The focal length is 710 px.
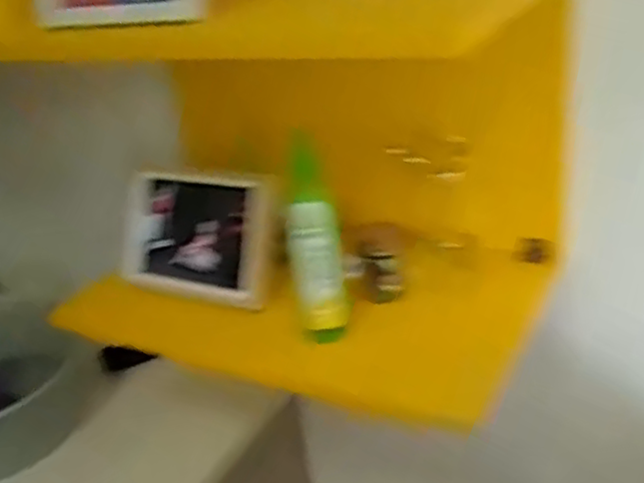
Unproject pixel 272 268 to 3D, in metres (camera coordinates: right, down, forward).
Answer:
(-0.051, 0.028, 0.728)

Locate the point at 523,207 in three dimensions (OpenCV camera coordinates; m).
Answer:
(0.207, -0.035, 0.729)

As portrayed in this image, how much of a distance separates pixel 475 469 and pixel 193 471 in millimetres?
483

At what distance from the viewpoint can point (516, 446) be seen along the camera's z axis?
3.378 feet

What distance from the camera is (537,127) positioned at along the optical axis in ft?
2.258

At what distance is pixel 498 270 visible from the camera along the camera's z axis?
77.3cm

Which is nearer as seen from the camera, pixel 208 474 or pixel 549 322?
pixel 549 322

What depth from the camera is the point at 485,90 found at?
0.661 metres

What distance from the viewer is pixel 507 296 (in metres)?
0.784

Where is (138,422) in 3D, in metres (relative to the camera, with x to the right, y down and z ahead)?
(-0.287, 0.283, 1.105)

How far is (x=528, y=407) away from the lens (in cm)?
101.2

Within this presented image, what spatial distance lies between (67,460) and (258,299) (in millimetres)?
474

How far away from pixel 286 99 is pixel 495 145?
208 millimetres

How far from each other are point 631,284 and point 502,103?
0.426 metres

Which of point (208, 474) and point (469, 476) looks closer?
point (469, 476)

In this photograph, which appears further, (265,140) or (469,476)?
(469,476)

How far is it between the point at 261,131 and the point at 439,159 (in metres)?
0.177

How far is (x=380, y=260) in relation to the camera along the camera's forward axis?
0.719 meters

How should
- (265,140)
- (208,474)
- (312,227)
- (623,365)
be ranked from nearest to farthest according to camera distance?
(312,227), (265,140), (623,365), (208,474)

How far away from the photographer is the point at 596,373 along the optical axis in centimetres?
98.7

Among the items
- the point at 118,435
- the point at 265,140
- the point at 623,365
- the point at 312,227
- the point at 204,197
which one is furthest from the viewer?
the point at 118,435

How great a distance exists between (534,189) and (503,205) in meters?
0.034

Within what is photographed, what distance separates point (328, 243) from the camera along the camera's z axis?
2.068 ft
